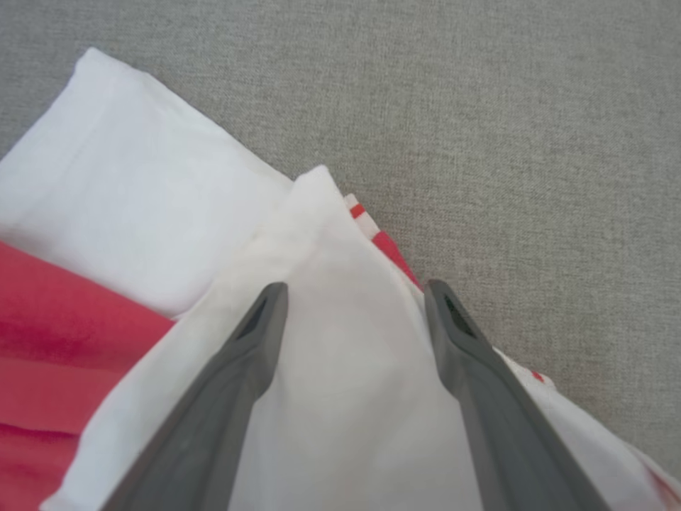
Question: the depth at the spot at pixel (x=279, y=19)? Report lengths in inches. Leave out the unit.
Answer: 6.1

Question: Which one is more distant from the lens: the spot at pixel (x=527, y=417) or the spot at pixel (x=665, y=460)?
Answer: spot at pixel (x=665, y=460)

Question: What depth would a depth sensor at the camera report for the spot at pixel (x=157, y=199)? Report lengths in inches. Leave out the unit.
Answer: 5.2

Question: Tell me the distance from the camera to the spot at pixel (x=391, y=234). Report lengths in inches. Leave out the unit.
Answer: 5.2

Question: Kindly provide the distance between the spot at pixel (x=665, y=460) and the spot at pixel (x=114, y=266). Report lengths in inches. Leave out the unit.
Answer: 8.6

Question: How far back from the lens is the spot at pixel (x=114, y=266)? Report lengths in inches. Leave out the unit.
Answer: 5.1

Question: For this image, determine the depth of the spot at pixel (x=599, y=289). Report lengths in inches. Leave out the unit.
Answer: 5.0

